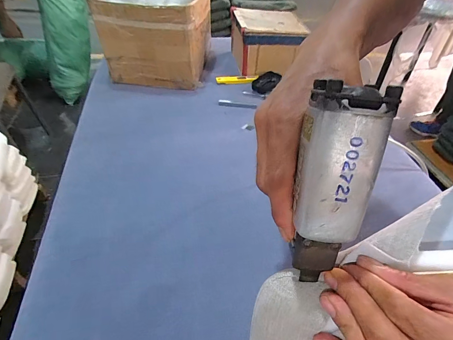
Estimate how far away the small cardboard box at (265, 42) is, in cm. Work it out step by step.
Edges: (231, 33), (309, 33)
Real size: about 23.9 cm
Size in the image = 309 - 231 = 78 px
Focal length: about 280 px
Depth = focal length * real size / size in the image = 280 * 23.9 / 78 = 85.8 cm
